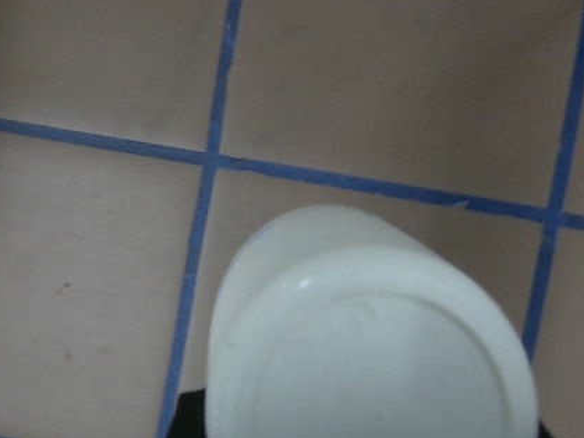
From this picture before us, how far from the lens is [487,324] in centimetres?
12.7

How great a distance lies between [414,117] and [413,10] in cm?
7.2

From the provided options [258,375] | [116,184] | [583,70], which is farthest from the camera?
[116,184]

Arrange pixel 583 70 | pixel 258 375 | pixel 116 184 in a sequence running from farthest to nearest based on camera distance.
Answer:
pixel 116 184
pixel 583 70
pixel 258 375

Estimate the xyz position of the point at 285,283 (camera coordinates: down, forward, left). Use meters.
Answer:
(0.013, 0.130, 0.001)

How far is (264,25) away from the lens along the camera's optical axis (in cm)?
45.0

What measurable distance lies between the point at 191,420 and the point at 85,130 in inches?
14.94

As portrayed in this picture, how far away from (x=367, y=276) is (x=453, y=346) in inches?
0.86

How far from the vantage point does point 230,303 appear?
0.15 meters

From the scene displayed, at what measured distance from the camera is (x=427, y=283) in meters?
0.13

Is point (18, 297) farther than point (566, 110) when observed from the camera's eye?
Yes

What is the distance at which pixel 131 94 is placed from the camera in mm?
471

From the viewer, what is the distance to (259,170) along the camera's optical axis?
45.9 centimetres

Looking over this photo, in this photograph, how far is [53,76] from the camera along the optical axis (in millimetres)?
480

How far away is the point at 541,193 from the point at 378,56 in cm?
14.2

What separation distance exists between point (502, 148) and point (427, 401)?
0.33m

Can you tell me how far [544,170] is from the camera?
0.43 metres

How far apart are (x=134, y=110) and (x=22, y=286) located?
160 millimetres

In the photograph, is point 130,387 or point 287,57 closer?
point 287,57

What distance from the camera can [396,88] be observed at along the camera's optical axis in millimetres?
438

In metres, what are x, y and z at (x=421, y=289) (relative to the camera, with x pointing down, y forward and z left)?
(0.014, 0.126, -0.025)

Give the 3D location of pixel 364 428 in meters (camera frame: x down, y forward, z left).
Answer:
(0.042, 0.131, -0.014)

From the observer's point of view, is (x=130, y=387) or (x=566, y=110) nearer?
(x=566, y=110)
